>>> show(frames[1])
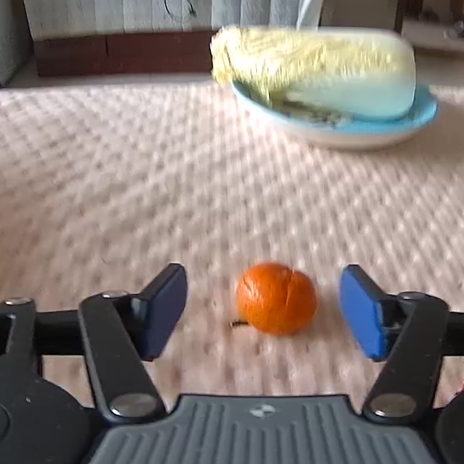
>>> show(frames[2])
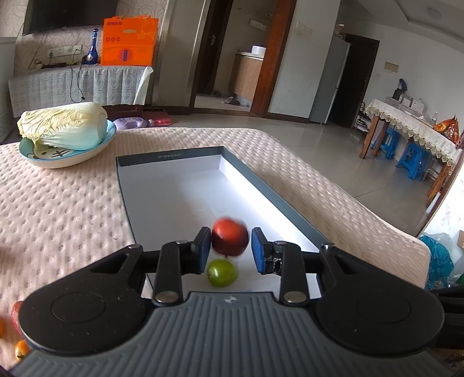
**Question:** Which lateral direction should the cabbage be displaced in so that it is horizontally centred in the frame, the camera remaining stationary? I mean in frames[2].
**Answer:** right

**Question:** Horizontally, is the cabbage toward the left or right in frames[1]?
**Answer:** right

